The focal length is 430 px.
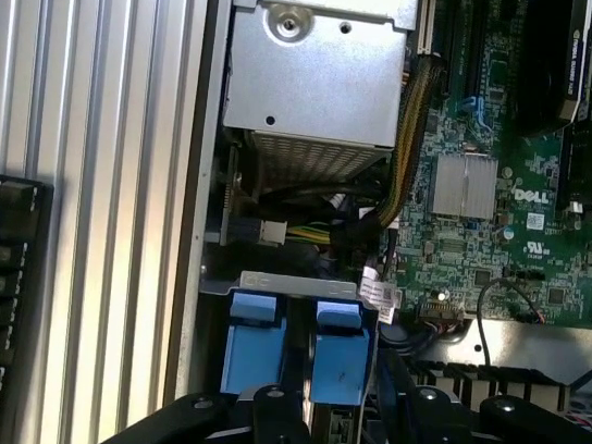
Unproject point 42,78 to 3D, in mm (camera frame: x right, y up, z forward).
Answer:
(-185, 105, 318)

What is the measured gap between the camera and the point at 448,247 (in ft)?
0.999

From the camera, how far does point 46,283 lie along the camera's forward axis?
315 millimetres

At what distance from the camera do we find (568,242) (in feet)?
1.012

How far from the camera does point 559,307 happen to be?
0.308 metres

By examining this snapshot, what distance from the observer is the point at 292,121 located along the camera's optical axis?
0.154 metres

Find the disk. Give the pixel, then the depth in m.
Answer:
(340,358), 0.163 m

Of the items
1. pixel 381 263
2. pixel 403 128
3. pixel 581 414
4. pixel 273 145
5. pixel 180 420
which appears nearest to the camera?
pixel 180 420

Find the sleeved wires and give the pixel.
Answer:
[401, 127]

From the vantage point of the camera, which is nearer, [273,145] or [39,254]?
[273,145]

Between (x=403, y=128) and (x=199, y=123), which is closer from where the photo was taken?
(x=199, y=123)

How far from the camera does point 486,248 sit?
0.306m

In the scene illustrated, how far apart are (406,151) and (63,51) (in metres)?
0.263

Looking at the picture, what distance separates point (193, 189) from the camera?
14.9cm

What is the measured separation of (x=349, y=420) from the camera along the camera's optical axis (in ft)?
0.555

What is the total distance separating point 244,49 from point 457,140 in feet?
0.666

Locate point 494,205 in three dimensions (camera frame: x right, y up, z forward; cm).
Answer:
(14.4, 1.2, 30.6)

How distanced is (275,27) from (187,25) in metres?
0.202

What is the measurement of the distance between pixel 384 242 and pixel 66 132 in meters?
0.243
